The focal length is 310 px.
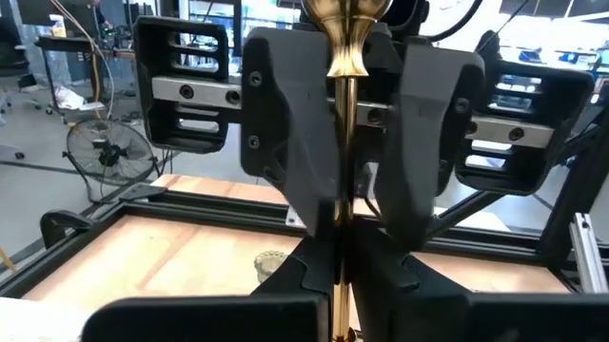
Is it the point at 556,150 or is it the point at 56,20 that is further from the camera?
the point at 56,20

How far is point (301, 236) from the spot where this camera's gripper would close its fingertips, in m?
0.416

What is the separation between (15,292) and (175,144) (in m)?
0.368

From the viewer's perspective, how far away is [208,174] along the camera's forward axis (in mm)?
2688

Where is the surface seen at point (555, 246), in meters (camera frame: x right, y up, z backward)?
(0.401, -0.117, -0.491)

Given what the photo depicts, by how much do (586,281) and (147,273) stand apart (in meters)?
0.615

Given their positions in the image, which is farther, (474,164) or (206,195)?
(206,195)

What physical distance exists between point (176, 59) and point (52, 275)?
1.320 feet

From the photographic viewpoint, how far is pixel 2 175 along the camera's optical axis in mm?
2307

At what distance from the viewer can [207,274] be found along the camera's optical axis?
418 mm

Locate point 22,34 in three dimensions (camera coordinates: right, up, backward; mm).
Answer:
(-3157, 1549, -3392)

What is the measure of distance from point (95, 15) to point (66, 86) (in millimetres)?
936

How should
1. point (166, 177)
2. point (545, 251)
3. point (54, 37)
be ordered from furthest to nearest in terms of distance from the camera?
point (54, 37) > point (166, 177) > point (545, 251)

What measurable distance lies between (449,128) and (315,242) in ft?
0.239

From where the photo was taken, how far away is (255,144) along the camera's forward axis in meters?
0.127

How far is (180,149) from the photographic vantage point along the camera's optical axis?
14.5 centimetres

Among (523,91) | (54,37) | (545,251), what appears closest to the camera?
(523,91)

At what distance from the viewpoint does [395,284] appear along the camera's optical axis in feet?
0.199

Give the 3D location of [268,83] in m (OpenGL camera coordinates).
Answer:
(-0.014, 0.034, -0.114)

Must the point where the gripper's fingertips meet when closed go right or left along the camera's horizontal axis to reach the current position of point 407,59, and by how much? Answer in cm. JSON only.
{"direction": "right", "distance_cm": 2.5}

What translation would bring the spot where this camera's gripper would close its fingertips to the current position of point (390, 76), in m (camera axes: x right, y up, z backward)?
(0.026, 0.061, -0.023)

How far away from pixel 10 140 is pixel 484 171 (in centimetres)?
406.0

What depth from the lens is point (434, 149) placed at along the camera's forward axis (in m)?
0.081

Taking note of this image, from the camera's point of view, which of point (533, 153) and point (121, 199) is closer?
point (533, 153)

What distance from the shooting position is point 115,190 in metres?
2.270

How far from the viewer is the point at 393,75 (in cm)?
13.2

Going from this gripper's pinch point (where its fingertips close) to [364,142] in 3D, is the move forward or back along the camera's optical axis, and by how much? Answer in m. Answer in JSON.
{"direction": "forward", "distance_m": 0.034}
